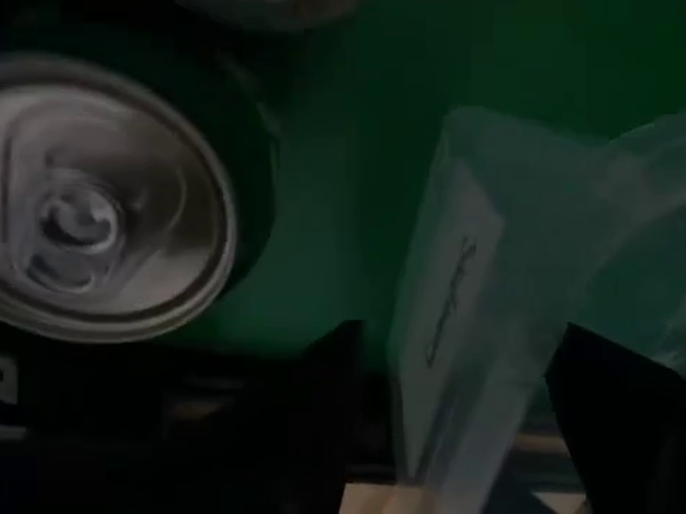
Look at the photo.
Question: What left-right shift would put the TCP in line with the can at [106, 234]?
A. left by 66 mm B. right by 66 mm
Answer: A. left by 66 mm

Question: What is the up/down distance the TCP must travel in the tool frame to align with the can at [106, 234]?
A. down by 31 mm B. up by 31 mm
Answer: B. up by 31 mm

